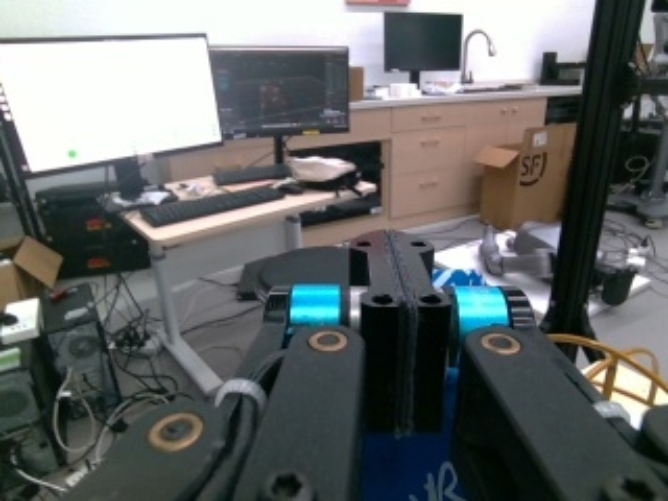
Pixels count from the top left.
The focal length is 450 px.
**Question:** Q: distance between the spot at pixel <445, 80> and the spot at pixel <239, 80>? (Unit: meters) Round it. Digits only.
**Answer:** 2.1

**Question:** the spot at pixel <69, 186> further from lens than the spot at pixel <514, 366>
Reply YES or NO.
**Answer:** YES

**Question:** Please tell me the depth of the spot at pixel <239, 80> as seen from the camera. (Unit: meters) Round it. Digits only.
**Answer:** 1.6

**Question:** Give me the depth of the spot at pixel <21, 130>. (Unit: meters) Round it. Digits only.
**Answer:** 1.3

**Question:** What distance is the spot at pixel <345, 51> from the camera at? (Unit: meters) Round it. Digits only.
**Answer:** 1.8

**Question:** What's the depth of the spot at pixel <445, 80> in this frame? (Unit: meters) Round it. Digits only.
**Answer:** 3.3

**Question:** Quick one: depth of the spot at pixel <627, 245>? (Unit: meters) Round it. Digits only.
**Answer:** 2.6

